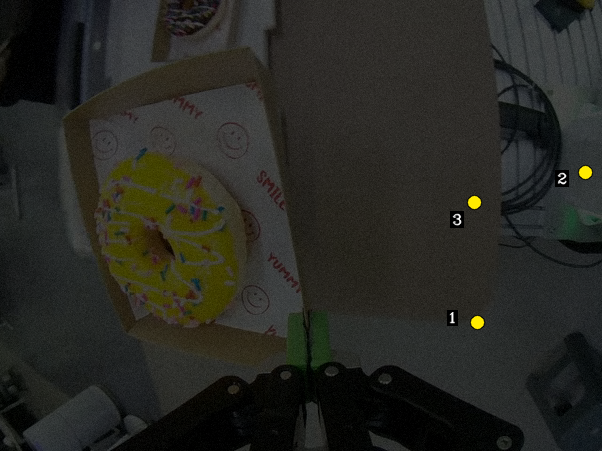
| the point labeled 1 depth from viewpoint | 1165 millimetres |
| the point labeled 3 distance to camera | 347 millimetres |
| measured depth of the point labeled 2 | 321 millimetres |
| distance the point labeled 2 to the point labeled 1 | 1001 millimetres |
